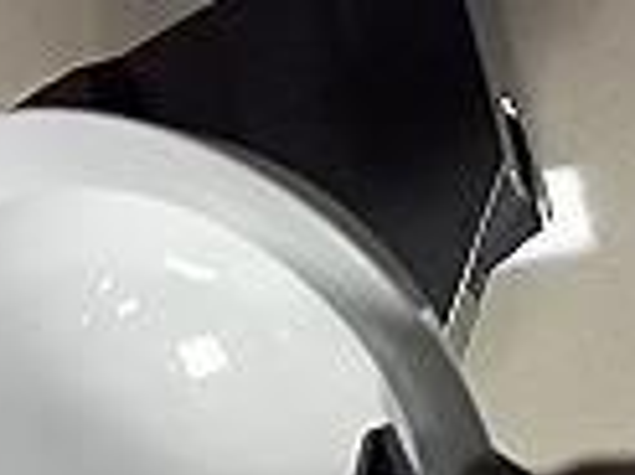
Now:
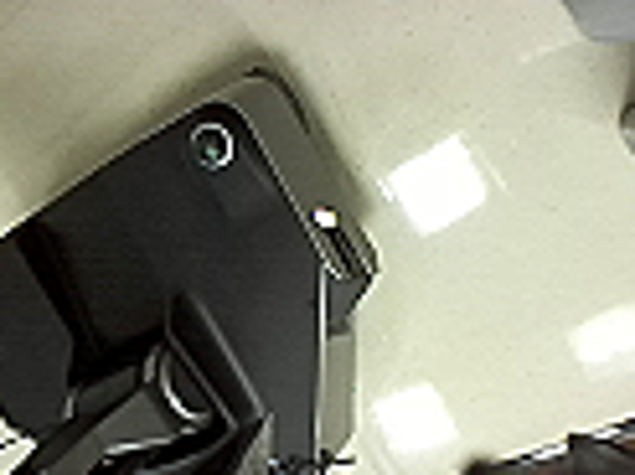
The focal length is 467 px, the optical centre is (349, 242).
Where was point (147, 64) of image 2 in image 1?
out of view
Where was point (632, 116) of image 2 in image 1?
out of view
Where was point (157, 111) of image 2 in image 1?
out of view
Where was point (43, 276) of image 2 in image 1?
hidden
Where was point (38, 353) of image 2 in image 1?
hidden
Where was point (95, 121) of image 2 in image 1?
out of view
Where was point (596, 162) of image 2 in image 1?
out of view
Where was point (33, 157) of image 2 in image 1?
[129, 21]
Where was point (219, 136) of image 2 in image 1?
out of view
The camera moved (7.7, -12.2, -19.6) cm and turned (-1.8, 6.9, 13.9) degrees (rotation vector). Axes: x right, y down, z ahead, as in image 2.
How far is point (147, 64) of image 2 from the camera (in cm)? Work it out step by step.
Match in image 1: out of view, so can't triangulate
Depth by eye ≈ 83.5 cm
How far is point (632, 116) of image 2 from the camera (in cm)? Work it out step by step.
Match in image 1: out of view, so can't triangulate
Depth by eye ≈ 70.6 cm
